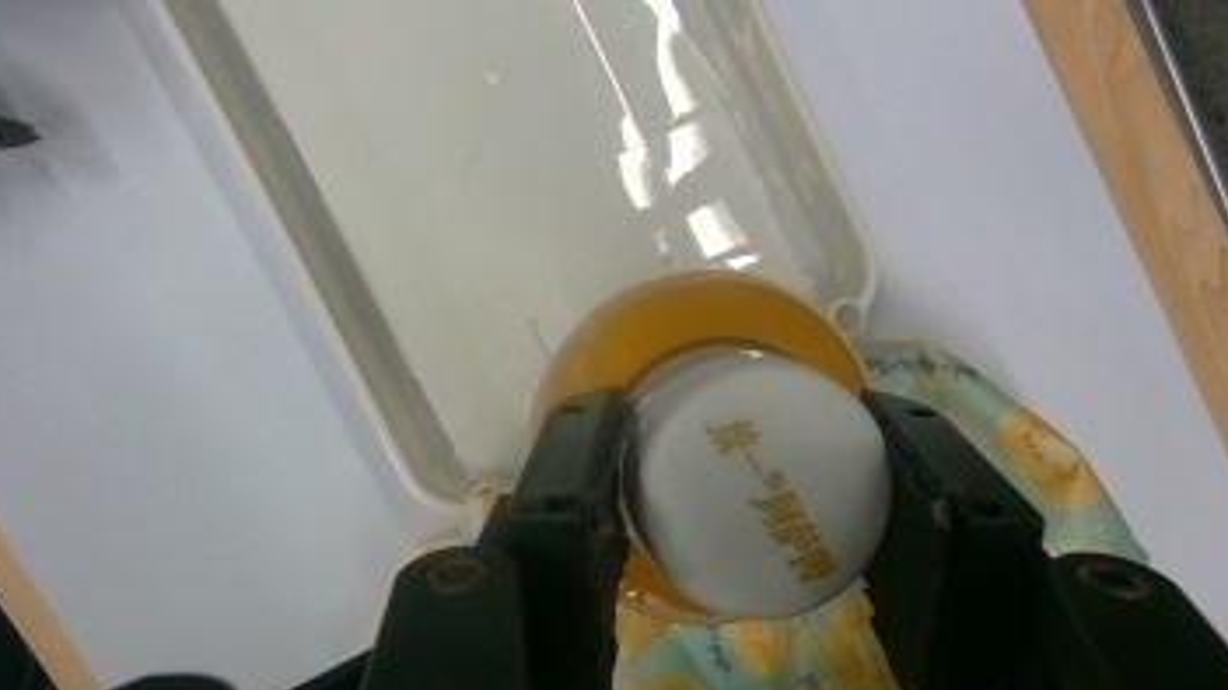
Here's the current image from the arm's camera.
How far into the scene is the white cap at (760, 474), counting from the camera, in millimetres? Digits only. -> 92
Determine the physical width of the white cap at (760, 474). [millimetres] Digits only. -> 31
